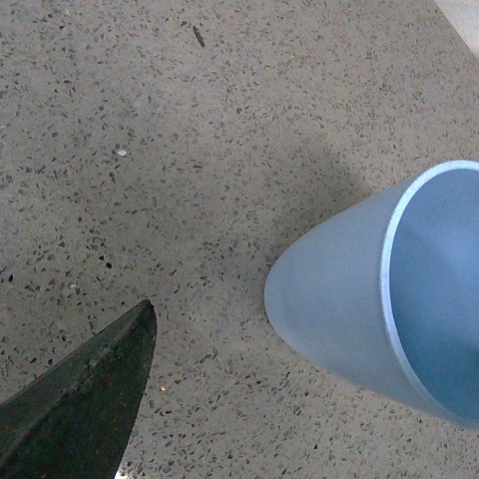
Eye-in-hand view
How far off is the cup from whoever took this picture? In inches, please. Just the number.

3.7

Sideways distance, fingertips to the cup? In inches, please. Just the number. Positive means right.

0.5

